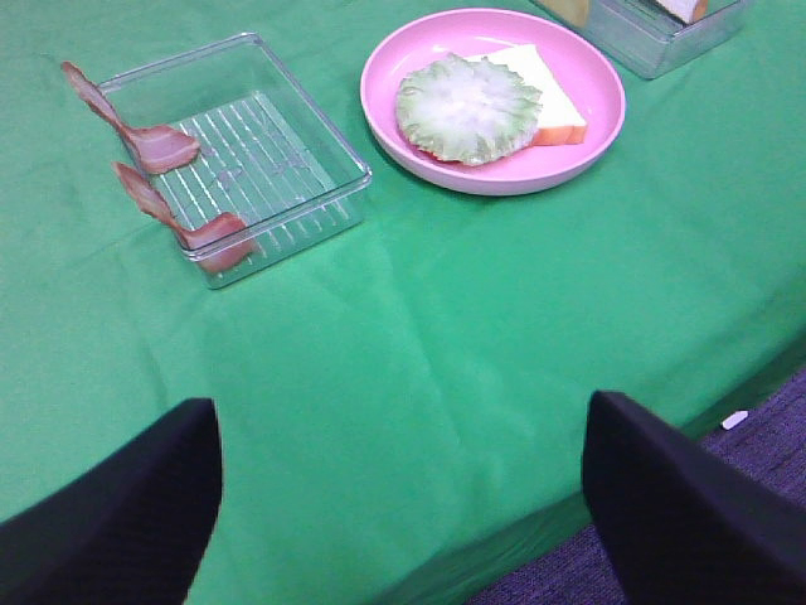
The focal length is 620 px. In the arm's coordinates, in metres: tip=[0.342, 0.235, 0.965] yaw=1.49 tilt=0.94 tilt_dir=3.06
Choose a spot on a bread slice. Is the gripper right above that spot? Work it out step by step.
Bread slice: at (561, 122)
Spot straight below the gripper: (387, 591)
Error right in the picture ≈ 0.130 m
Error up in the picture ≈ 0.326 m
Picture right, in the arm's axes = (cos(yaw), sin(yaw)) = (cos(1.49), sin(1.49)) = (0.081, 0.997)
Picture up, in the arm's axes = (-sin(yaw), cos(yaw)) = (-0.997, 0.081)
Move = error right · picture right + error up · picture up = 0.130 · (0.081, 0.997) + 0.326 · (-0.997, 0.081) = (-0.314, 0.156) m
Goal = tip + move = (0.342, 0.235) + (-0.314, 0.156) = (0.028, 0.391) m
Distance to move = √((-0.314)² + 0.156²) = 0.351 m
Lined up (within 0.02 m)? 0.351 ≥ 0.02, so no
